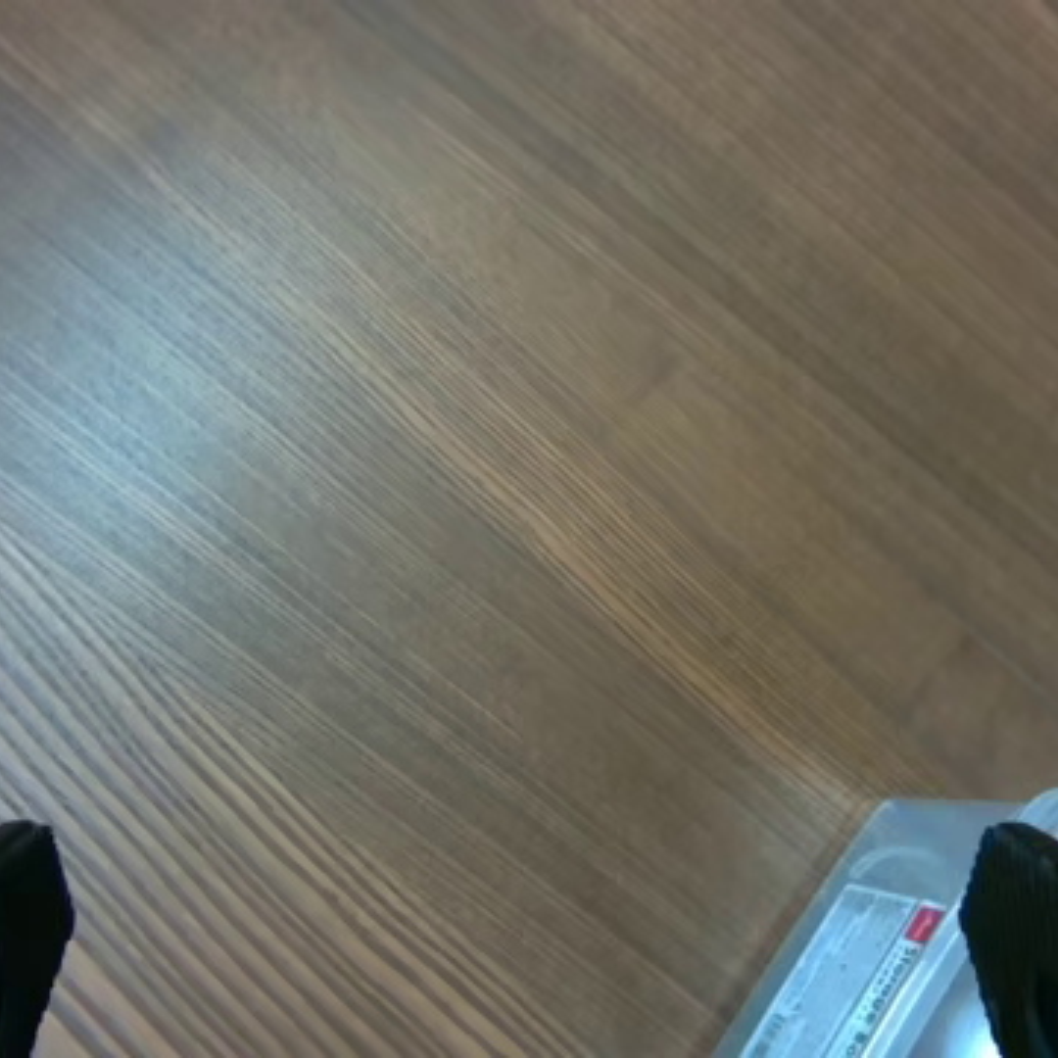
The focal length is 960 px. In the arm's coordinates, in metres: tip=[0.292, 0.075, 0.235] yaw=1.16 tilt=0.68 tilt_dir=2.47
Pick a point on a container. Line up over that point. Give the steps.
Container: at (865, 994)
Going straight down, the gripper lands at: (375, 762)
Error right in the image ≈ 0.143 m
Error up in the image ≈ -0.064 m
Image right, in the arm's axes = (cos(yaw), sin(yaw)) = (cos(1.16), sin(1.16)) = (0.399, 0.917)
Image up, in the arm's axes = (-sin(yaw), cos(yaw)) = (-0.917, 0.399)
Move = error right × image right + error up × image up = 0.143 × (0.399, 0.917) + (-0.064) × (-0.917, 0.399) = (0.116, 0.106) m
Target = tip + move = (0.292, 0.075) + (0.116, 0.106) = (0.408, 0.181) m
Distance to move = √(0.116² + 0.106²) = 0.157 m
Lined up before moving (within 0.02 m)? 0.157 ≥ 0.02, so no
